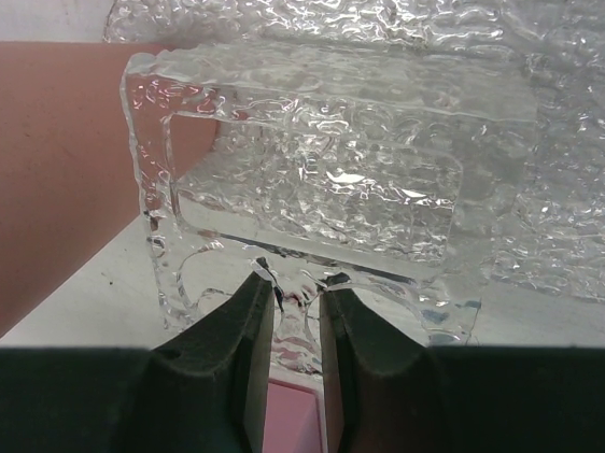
Q1. Distance between the surface at (24, 222) and the surface at (259, 299) please
Spell it out.
A1. Sixty millimetres

Q2. What distance separates the surface at (42, 317) from the camera? Spell it out.
A2. Three hundred sixty-one millimetres

Q3. Distance from the surface at (248, 20) to the surface at (186, 5)? Spell it out.
A3. Thirty millimetres

Q4. nearer the camera? the surface at (259, 299) or the surface at (565, 59)
A4. The surface at (259, 299)

Q5. Need depth of the surface at (422, 449) from the camera. Spell it out.
A5. Thirty-one millimetres

